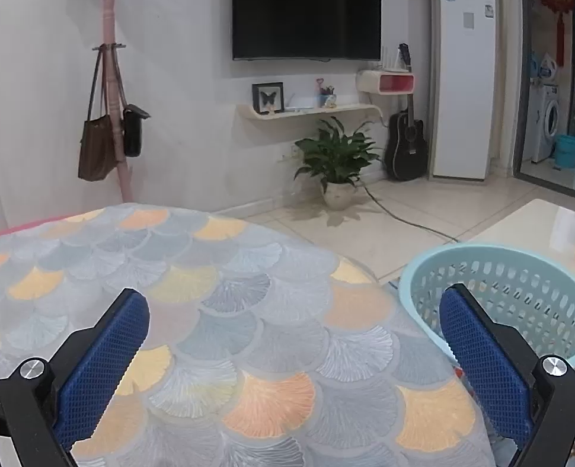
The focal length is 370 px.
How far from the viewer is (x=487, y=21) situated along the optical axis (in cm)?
197.8

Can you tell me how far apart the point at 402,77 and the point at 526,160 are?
1.747 meters

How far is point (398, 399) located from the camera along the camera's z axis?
191 millimetres

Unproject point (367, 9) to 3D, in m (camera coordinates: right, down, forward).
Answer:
(0.513, -1.415, 1.969)

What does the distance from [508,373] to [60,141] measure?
5.950 ft

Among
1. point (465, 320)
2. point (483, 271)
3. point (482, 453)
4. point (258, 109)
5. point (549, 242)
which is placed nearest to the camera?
point (465, 320)

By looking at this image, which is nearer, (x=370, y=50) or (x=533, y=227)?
(x=533, y=227)

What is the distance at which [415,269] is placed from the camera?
0.453m

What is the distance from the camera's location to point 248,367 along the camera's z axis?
0.718 feet

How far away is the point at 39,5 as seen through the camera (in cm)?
110.9

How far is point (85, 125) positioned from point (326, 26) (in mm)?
1450

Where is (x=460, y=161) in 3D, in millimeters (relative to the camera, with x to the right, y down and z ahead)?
(1314, -521, 2518)

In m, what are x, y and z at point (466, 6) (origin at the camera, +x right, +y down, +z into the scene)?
(1.272, -1.563, 1.974)

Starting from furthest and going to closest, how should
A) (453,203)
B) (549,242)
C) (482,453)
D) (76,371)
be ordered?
1. (453,203)
2. (549,242)
3. (482,453)
4. (76,371)

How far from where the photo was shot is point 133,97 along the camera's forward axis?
1552 mm

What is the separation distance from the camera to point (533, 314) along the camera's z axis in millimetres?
445

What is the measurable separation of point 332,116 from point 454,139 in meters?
1.006

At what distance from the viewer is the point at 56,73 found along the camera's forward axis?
51.03 inches

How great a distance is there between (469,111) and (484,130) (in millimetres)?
192

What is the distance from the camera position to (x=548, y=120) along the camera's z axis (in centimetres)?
292.0

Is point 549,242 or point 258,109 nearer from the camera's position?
point 549,242

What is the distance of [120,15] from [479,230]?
2.203 metres

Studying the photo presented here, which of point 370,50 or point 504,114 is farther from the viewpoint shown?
point 504,114
